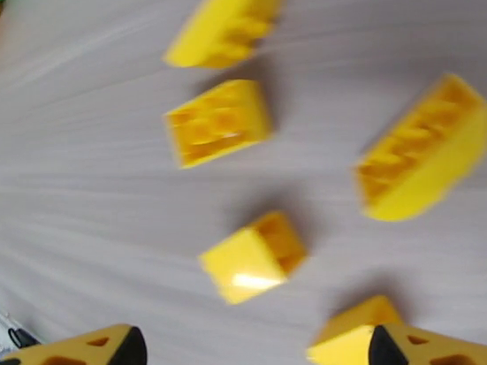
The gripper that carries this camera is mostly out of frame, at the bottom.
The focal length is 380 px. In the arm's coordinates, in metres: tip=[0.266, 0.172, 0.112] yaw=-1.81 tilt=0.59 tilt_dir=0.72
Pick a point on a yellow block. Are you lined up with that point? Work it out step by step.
Yellow block: pixel (338, 351)
Spot straight below the gripper: (369, 232)
Gap right in the picture ~ -0.002 m
Gap up in the picture ~ -0.053 m
Picture right, in the arm's axes = (cos(yaw), sin(yaw)) = (cos(-1.81), sin(-1.81)) = (-0.237, -0.972)
Picture up, in the arm's axes = (-sin(yaw), cos(yaw)) = (0.972, -0.237)
Move = gap right * picture right + gap up * picture up = -0.002 * (-0.237, -0.972) + (-0.053) * (0.972, -0.237) = (-0.051, 0.015) m
Target = tip + move = (0.266, 0.172) + (-0.051, 0.015) = (0.215, 0.187) m
Length of the move = sqrt((-0.051)**2 + 0.015**2) = 0.053 m
Lined up (within 0.02 m)? 0.053 >= 0.02, so no
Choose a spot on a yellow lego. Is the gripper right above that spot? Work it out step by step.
Yellow lego: pixel (238, 13)
Spot straight below the gripper: (369, 232)
Gap right in the picture ~ -0.053 m
Gap up in the picture ~ 0.105 m
Picture right, in the arm's axes = (cos(yaw), sin(yaw)) = (cos(-1.81), sin(-1.81)) = (-0.237, -0.972)
Picture up, in the arm's axes = (-sin(yaw), cos(yaw)) = (0.972, -0.237)
Move = gap right * picture right + gap up * picture up = -0.053 * (-0.237, -0.972) + 0.105 * (0.972, -0.237) = (0.115, 0.027) m
Target = tip + move = (0.266, 0.172) + (0.115, 0.027) = (0.381, 0.199) m
Length of the move = sqrt(0.115**2 + 0.027**2) = 0.118 m
Lined up (within 0.02 m)? 0.118 >= 0.02, so no
